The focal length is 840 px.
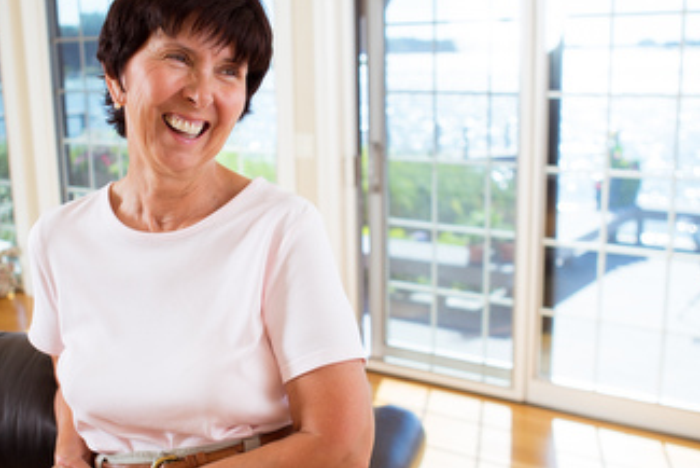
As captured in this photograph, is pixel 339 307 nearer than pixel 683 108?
Yes

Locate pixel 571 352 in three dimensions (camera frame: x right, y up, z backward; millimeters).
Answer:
(946, -510, -3617)

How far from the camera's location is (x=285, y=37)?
4035mm

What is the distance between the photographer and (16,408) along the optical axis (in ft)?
4.11

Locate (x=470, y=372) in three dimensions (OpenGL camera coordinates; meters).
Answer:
(0.56, -0.65, -3.92)

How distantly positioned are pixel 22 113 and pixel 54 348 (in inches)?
176

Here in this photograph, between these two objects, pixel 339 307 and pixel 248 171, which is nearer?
pixel 339 307

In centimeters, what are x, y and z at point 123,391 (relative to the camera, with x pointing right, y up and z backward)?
(-30, -21, -107)

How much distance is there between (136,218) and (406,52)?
9.23ft

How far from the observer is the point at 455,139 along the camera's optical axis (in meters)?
3.75

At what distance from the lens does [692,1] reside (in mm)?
3110

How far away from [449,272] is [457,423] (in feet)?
2.42

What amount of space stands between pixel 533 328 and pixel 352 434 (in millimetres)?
2725

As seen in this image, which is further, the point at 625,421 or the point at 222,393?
the point at 625,421

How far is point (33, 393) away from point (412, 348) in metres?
2.95

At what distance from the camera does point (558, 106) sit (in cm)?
346

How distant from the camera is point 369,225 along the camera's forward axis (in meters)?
4.06

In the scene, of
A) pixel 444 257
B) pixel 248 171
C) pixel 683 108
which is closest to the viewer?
pixel 683 108

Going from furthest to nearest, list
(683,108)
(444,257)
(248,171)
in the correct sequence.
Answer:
(248,171) → (444,257) → (683,108)

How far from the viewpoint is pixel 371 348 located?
4184 mm

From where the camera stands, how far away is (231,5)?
1126 mm

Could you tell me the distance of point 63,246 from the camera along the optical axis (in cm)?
116

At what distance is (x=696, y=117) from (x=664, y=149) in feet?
0.53
